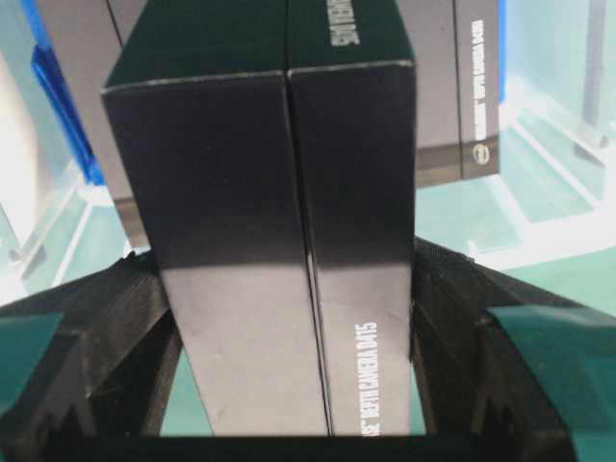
How distant is the spot at (315, 174) from the spot at (17, 192), in mm? Leave out the unit. 244
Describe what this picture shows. A gripper with dark fingers is around a dark box labelled as a depth camera, above a clear bin with another similar box inside.
Between the box at (280, 241) and the spot at (521, 85), what's the distance, in mm? Leave out the unit. 314
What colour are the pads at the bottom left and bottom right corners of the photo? Dark teal green
Estimate depth: the box at (280, 241). [mm] Leave out the unit. 120
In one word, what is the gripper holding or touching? Box
